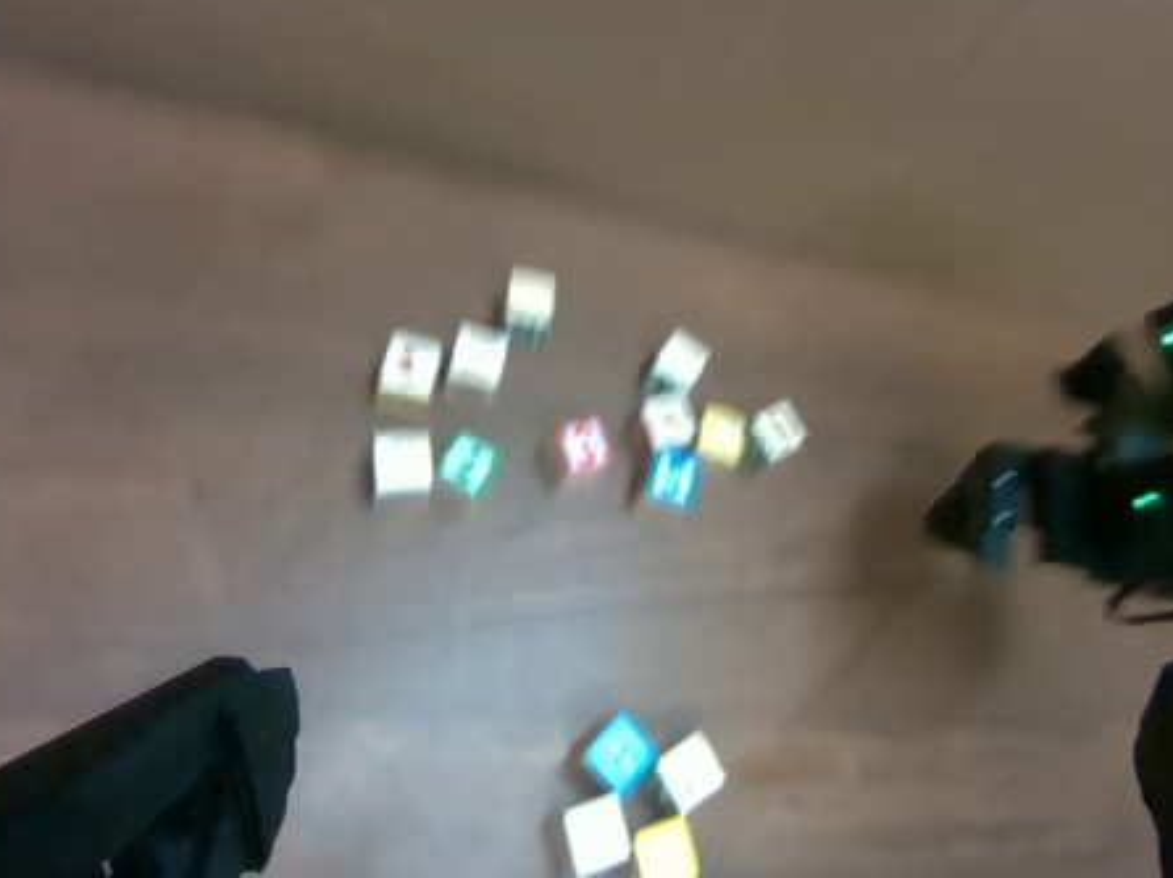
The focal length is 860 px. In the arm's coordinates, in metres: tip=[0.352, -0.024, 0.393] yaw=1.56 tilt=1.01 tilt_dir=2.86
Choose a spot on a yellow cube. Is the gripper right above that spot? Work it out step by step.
Yellow cube: pixel (656, 839)
Going straight down, the gripper lands at: (359, 831)
Error right in the image ≈ 0.145 m
Error up in the image ≈ 0.000 m
Image right, in the arm's axes = (cos(yaw), sin(yaw)) = (cos(1.56), sin(1.56)) = (0.011, 1.000)
Image up, in the arm's axes = (-sin(yaw), cos(yaw)) = (-1.000, 0.011)
Move = error right · image right + error up · image up = 0.145 · (0.011, 1.000) + 0.000 · (-1.000, 0.011) = (0.002, 0.145) m
New position = tip + move = (0.352, -0.024) + (0.002, 0.145) = (0.354, 0.121) m
Length of the move = √(0.002² + 0.145²) = 0.145 m
Lined up (within 0.02 m)? 0.145 ≥ 0.02, so no
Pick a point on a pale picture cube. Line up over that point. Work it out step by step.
Pale picture cube: pixel (595, 826)
Going straight down, the gripper lands at: (359, 831)
Error right in the image ≈ 0.112 m
Error up in the image ≈ 0.004 m
Image right, in the arm's axes = (cos(yaw), sin(yaw)) = (cos(1.56), sin(1.56)) = (0.011, 1.000)
Image up, in the arm's axes = (-sin(yaw), cos(yaw)) = (-1.000, 0.011)
Move = error right · image right + error up · image up = 0.112 · (0.011, 1.000) + 0.004 · (-1.000, 0.011) = (-0.003, 0.112) m
New position = tip + move = (0.352, -0.024) + (-0.003, 0.112) = (0.349, 0.088) m
Length of the move = √((-0.003)² + 0.112²) = 0.112 m
Already lined up (within 0.02 m)? 0.112 ≥ 0.02, so no
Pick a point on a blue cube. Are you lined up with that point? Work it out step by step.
Blue cube: pixel (619, 758)
Going straight down, the gripper lands at: (359, 831)
Error right in the image ≈ 0.123 m
Error up in the image ≈ 0.037 m
Image right, in the arm's axes = (cos(yaw), sin(yaw)) = (cos(1.56), sin(1.56)) = (0.011, 1.000)
Image up, in the arm's axes = (-sin(yaw), cos(yaw)) = (-1.000, 0.011)
Move = error right · image right + error up · image up = 0.123 · (0.011, 1.000) + 0.037 · (-1.000, 0.011) = (-0.036, 0.123) m
New position = tip + move = (0.352, -0.024) + (-0.036, 0.123) = (0.316, 0.099) m
Length of the move = √((-0.036)² + 0.123²) = 0.128 m
Lined up (within 0.02 m)? 0.128 ≥ 0.02, so no
